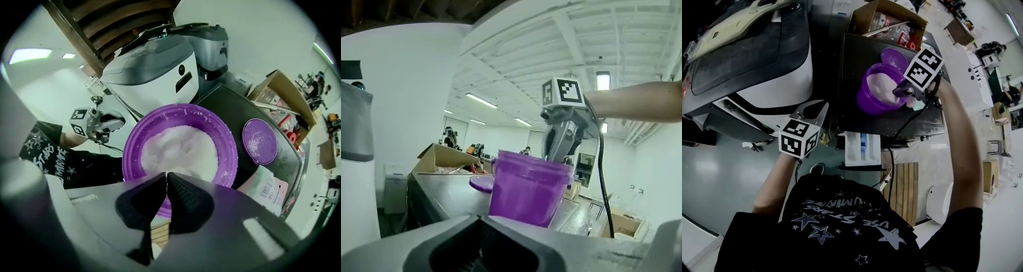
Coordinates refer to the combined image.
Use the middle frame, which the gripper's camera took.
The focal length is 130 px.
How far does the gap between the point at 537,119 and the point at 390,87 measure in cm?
480.9

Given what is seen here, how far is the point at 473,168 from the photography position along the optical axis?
1.12 metres

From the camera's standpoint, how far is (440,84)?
4.338ft

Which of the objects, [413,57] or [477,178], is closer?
[477,178]

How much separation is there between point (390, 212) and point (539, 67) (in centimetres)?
295.6

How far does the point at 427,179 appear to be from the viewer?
1.260ft

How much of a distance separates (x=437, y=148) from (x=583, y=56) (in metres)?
2.28

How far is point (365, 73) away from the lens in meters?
0.65

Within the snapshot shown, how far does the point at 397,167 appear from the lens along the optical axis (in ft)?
2.63

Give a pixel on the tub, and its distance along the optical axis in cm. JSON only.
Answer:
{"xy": [529, 188], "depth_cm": 21.8}

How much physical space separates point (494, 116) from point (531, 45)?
3120 millimetres

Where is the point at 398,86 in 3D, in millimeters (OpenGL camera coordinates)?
(-1015, 504, -932)

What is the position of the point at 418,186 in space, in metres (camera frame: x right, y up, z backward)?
(-0.284, -0.156, -0.326)

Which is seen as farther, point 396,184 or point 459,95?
point 459,95

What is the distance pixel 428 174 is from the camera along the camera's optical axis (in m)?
0.44

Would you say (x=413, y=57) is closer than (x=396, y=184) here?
No

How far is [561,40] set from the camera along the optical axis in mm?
1696

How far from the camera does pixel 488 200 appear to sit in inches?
15.01
